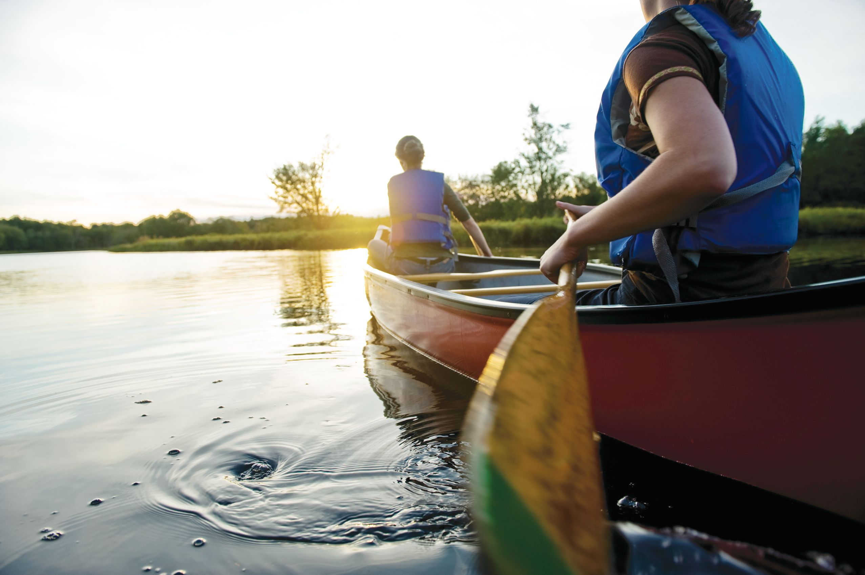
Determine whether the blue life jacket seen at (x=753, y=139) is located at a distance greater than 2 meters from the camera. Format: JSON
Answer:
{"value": false}
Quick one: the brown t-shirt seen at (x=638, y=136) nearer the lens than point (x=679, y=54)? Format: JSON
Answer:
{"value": false}
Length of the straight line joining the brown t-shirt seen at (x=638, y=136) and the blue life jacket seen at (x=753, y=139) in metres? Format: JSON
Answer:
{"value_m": 0.209}
